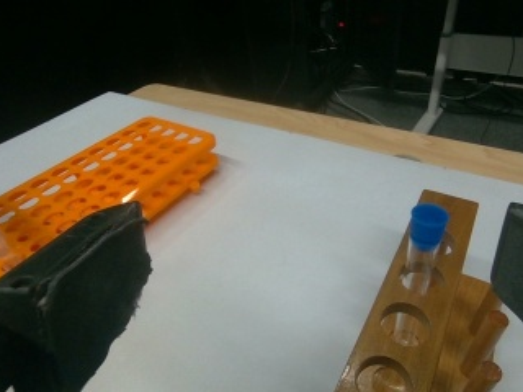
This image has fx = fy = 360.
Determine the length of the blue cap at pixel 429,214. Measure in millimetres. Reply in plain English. The estimate for the length of the blue cap at pixel 429,214 is 22 millimetres.
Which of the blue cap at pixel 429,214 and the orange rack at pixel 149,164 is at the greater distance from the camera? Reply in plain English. Of the blue cap at pixel 429,214 and the orange rack at pixel 149,164, the more distant from the viewpoint is the orange rack.
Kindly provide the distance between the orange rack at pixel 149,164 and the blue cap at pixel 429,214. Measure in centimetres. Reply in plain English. A string stretched from the orange rack at pixel 149,164 to the blue cap at pixel 429,214 would measure 28.9 centimetres.
